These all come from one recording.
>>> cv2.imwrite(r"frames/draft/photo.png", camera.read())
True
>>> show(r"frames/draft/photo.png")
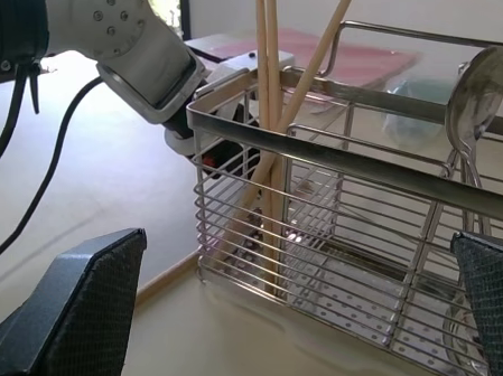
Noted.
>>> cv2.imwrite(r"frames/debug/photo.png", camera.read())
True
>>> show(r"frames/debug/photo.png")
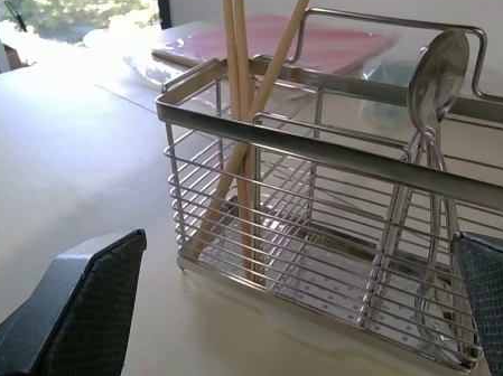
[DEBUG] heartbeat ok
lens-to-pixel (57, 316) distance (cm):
6.1
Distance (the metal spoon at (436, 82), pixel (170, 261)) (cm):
22.4
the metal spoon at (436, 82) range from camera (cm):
22.0
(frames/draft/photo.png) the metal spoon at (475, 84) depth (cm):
21.7
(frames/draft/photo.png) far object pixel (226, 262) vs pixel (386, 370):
pixel (226, 262)
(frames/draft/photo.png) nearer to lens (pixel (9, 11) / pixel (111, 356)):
pixel (111, 356)
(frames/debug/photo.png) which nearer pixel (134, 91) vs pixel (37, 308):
pixel (37, 308)
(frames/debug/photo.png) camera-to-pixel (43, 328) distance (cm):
5.9
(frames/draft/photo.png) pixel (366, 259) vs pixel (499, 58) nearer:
pixel (499, 58)
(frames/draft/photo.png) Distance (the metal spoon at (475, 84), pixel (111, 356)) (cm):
20.8
